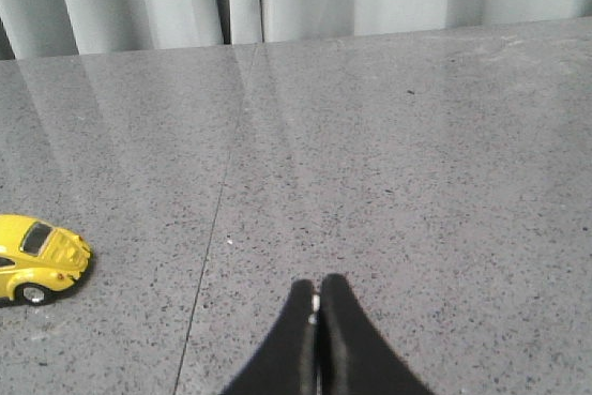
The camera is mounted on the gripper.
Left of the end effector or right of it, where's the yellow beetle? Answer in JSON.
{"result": "left"}
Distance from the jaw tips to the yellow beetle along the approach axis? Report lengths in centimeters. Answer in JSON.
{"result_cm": 16.4}
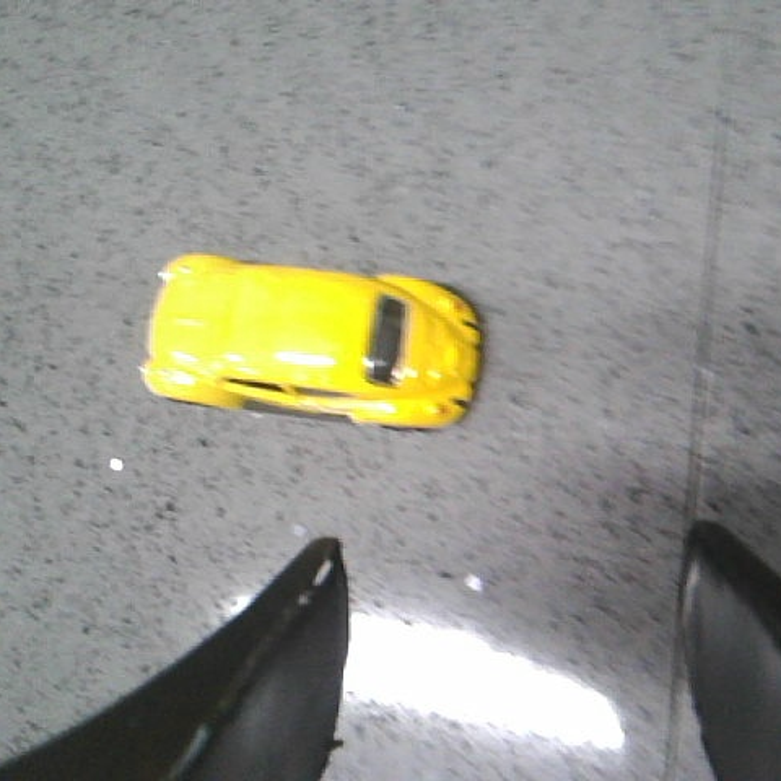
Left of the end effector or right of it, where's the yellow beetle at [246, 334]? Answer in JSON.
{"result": "left"}
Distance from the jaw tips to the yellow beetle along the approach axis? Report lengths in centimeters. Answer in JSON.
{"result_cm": 12.9}
